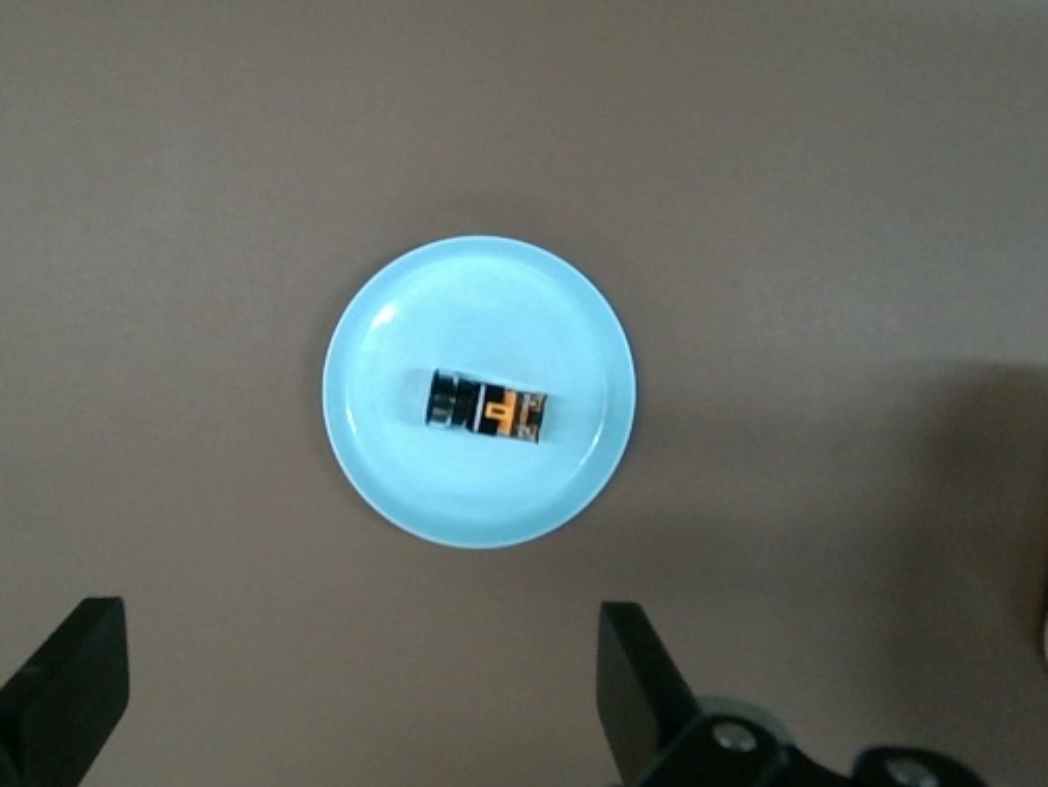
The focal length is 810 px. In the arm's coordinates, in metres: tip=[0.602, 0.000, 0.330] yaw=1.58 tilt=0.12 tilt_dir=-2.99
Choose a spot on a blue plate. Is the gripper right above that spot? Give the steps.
Blue plate: pixel (500, 311)
Where the gripper would land: (406, 459)
Error right in the image ≈ 0.059 m
Error up in the image ≈ 0.088 m
Image right, in the arm's axes = (cos(yaw), sin(yaw)) = (cos(1.58), sin(1.58)) = (-0.009, 1.000)
Image up, in the arm's axes = (-sin(yaw), cos(yaw)) = (-1.000, -0.009)
Move = error right × image right + error up × image up = 0.059 × (-0.009, 1.000) + 0.088 × (-1.000, -0.009) = (-0.089, 0.058) m
Target = tip + move = (0.602, 0.000) + (-0.089, 0.058) = (0.513, 0.058) m
Distance to move = √((-0.089)² + 0.058²) = 0.106 m
Lined up (within 0.02 m)? 0.106 ≥ 0.02, so no
